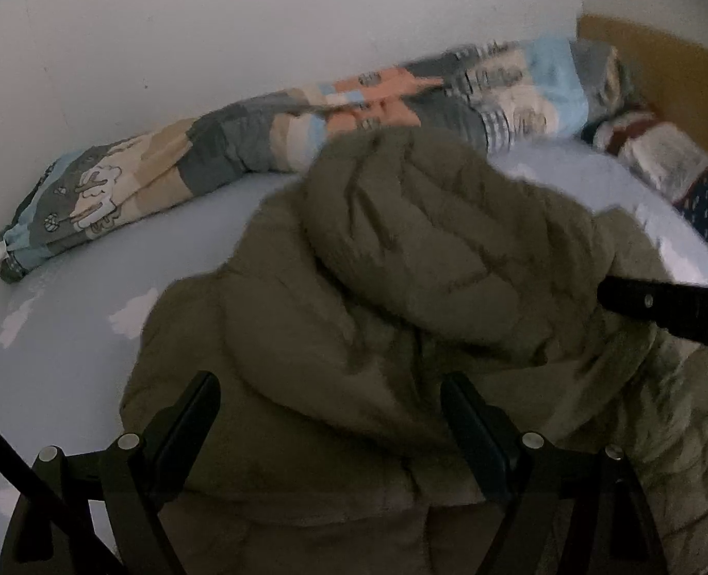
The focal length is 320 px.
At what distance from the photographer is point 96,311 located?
33.3 cm

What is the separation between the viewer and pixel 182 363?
0.17 meters

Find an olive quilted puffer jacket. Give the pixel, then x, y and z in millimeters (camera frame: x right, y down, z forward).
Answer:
(385, 274), at (14, -6, 143)

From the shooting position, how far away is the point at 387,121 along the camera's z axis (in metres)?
0.49

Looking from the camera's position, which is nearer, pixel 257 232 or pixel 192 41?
pixel 257 232

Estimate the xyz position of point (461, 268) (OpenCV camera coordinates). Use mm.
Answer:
(48, -8, 136)

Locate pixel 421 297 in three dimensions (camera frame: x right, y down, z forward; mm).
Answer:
(30, 4, 137)

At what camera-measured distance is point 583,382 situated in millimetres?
117

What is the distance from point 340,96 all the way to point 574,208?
484 millimetres

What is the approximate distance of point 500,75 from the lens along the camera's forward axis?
0.52 meters

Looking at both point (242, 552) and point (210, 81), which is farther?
point (210, 81)

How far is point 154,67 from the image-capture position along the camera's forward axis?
2.186 ft

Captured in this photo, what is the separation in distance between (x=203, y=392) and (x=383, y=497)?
0.09 m

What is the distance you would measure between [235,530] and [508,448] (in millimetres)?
152

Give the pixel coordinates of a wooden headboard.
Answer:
(669, 58)

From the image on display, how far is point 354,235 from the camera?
15.4 cm

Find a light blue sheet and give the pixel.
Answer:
(76, 336)

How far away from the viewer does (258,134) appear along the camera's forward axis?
49.2 centimetres

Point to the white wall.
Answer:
(230, 21)

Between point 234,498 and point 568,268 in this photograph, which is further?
point 568,268

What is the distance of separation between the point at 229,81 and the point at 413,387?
1.01 meters

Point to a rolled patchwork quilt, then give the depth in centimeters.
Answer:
[282, 135], 48.9 centimeters
